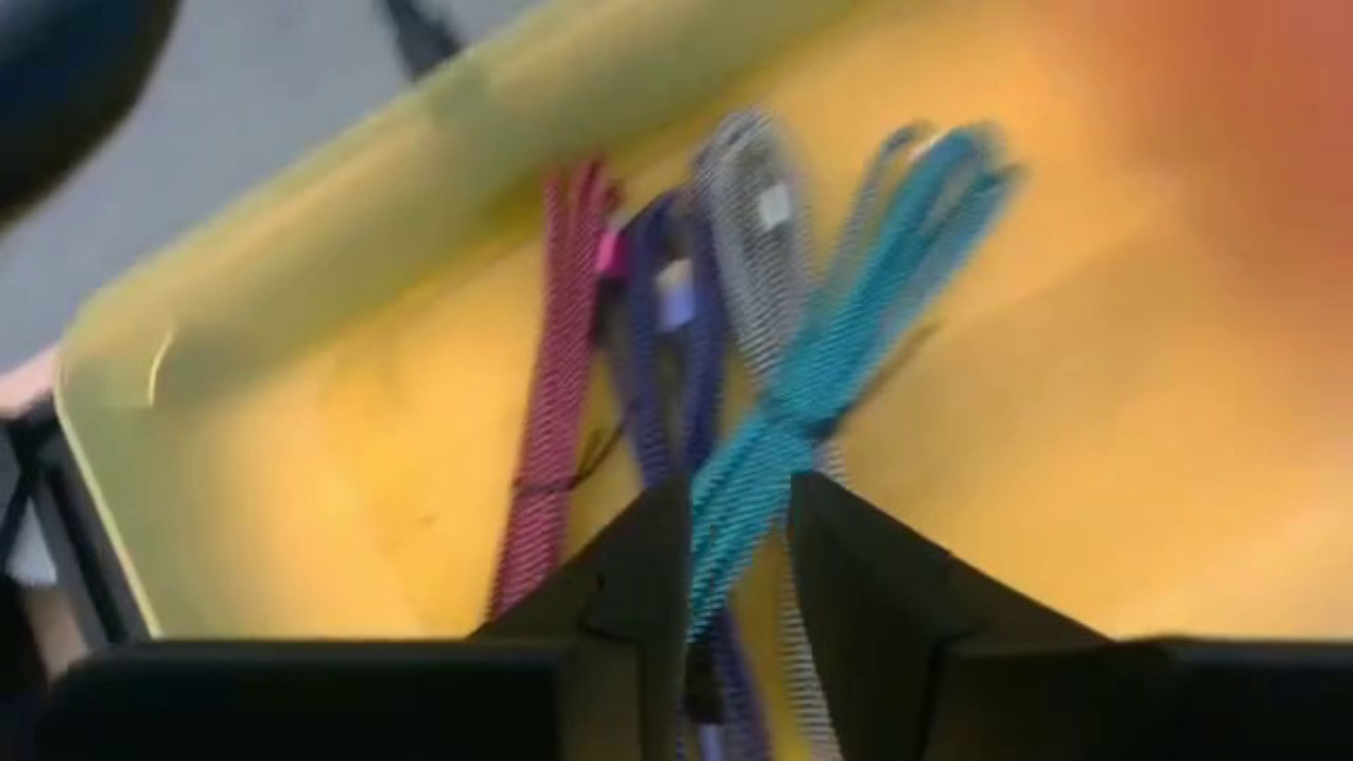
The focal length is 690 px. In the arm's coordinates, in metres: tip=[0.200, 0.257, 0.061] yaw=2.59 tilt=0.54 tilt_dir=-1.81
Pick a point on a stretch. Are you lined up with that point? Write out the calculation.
Stretch: pixel (736, 508)
Going straight down, the gripper lands at: (762, 505)
Error right in the picture ≈ -0.005 m
Error up in the picture ≈ -0.001 m
Picture right, in the arm's axes = (cos(yaw), sin(yaw)) = (cos(2.59), sin(2.59)) = (-0.852, 0.524)
Picture up, in the arm's axes = (-sin(yaw), cos(yaw)) = (-0.524, -0.852)
Move = error right × picture right + error up × picture up = -0.005 × (-0.852, 0.524) + (-0.001) × (-0.524, -0.852) = (0.005, -0.002) m
Goal = tip + move = (0.200, 0.257) + (0.005, -0.002) = (0.205, 0.255) m
Distance to move = √(0.005² + (-0.002)²) = 0.005 m
Lined up (within 0.02 m)? 0.005 < 0.02, so yes
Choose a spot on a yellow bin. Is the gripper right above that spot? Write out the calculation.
Yellow bin: pixel (252, 275)
Going straight down, the gripper lands at: (762, 505)
Error right in the picture ≈ -0.116 m
Error up in the picture ≈ 0.052 m
Picture right, in the arm's axes = (cos(yaw), sin(yaw)) = (cos(2.59), sin(2.59)) = (-0.852, 0.524)
Picture up, in the arm's axes = (-sin(yaw), cos(yaw)) = (-0.524, -0.852)
Move = error right × picture right + error up × picture up = -0.116 × (-0.852, 0.524) + 0.052 × (-0.524, -0.852) = (0.072, -0.105) m
Goal = tip + move = (0.200, 0.257) + (0.072, -0.105) = (0.272, 0.152) m
Distance to move = √(0.072² + (-0.105)²) = 0.127 m
Lined up (within 0.02 m)? 0.127 ≥ 0.02, so no
